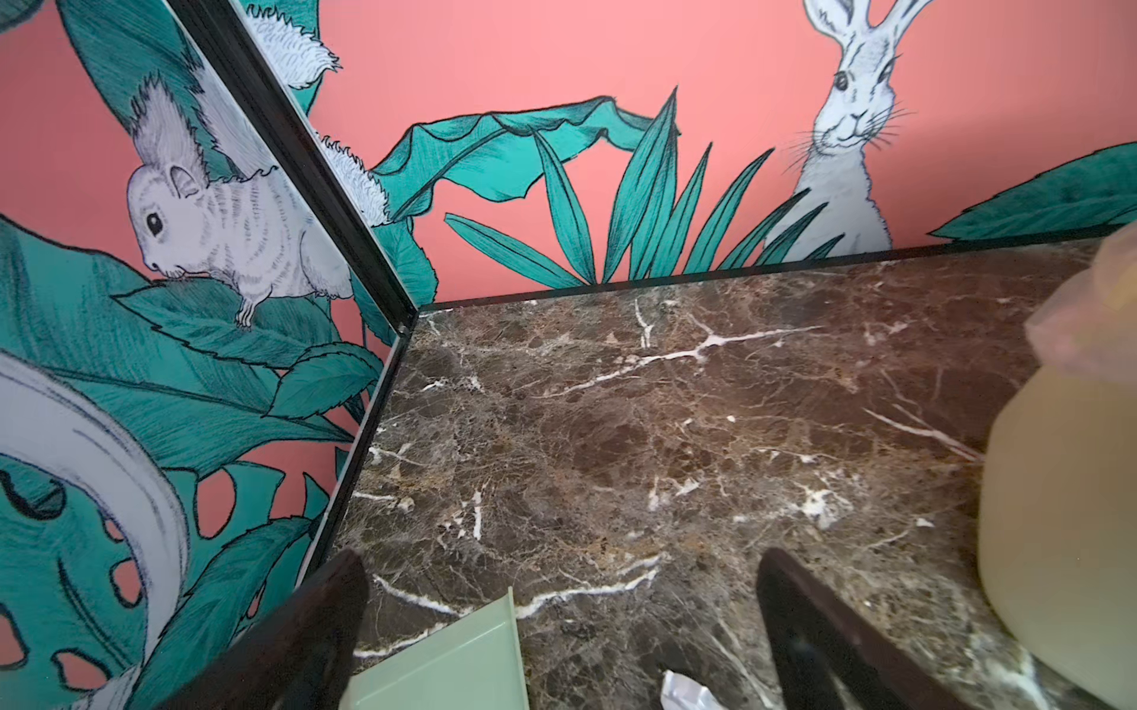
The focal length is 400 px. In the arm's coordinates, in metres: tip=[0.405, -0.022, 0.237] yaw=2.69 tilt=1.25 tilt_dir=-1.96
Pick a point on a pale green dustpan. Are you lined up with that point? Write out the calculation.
Pale green dustpan: pixel (443, 664)
Going straight down, the gripper lands at: (622, 693)
Offset right in the picture ≈ -0.123 m
Offset up in the picture ≈ 0.018 m
Picture right, in the arm's axes = (cos(yaw), sin(yaw)) = (cos(2.69), sin(2.69)) = (-0.900, 0.436)
Picture up, in the arm's axes = (-sin(yaw), cos(yaw)) = (-0.436, -0.900)
Move = offset right × picture right + offset up × picture up = -0.123 × (-0.900, 0.436) + 0.018 × (-0.436, -0.900) = (0.103, -0.070) m
New position = tip + move = (0.405, -0.022) + (0.103, -0.070) = (0.508, -0.092) m
Length of the move = √(0.103² + (-0.070)²) = 0.125 m
Lined up (within 0.02 m)? 0.125 ≥ 0.02, so no
